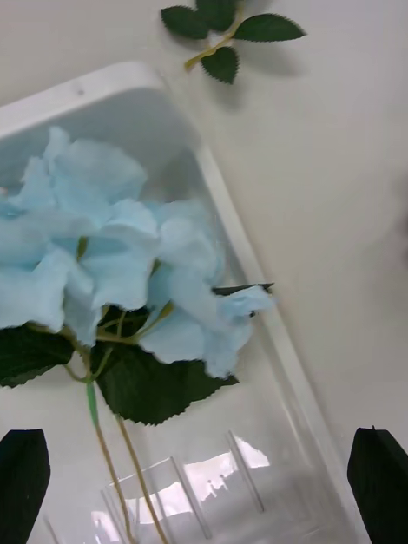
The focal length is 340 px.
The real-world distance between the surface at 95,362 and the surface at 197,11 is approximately 291 millimetres.
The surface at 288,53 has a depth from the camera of 291 millimetres.
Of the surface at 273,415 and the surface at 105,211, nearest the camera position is the surface at 105,211.
